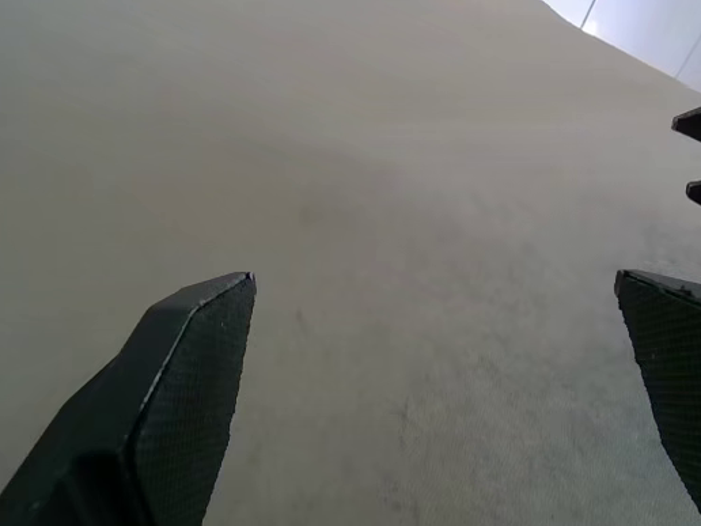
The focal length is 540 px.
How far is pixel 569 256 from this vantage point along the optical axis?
0.252 meters

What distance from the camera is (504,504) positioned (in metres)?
0.145

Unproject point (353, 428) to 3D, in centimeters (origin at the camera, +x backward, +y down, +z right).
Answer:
(-15.2, 4.7, 0.1)

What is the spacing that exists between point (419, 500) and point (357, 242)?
10.7cm

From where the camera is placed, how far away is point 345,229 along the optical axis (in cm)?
22.5

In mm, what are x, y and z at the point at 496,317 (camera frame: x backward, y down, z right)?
(-205, 21, 56)

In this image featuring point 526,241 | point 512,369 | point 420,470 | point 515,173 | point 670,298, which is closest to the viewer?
point 670,298

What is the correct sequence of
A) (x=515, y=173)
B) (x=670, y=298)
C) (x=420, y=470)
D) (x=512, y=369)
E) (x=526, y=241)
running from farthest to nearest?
(x=515, y=173)
(x=526, y=241)
(x=512, y=369)
(x=420, y=470)
(x=670, y=298)

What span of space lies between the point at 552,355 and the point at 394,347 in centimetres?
6.2

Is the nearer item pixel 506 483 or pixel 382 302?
pixel 506 483

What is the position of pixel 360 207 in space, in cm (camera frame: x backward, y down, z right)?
(-24.1, -2.5, 0.5)

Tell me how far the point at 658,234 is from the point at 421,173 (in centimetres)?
14.2

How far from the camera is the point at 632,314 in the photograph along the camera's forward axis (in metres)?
0.096

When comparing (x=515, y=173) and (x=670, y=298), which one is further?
(x=515, y=173)

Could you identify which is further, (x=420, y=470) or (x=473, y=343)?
(x=473, y=343)

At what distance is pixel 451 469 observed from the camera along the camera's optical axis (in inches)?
5.90

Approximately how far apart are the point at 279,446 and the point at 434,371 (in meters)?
0.059

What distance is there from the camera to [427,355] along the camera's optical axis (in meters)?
0.181

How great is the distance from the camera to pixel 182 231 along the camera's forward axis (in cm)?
19.9

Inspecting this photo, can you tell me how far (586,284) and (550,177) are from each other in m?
0.103

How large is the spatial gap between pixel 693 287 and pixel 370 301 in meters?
0.123

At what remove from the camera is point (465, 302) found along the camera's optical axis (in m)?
0.207

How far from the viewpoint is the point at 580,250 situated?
25.8 cm
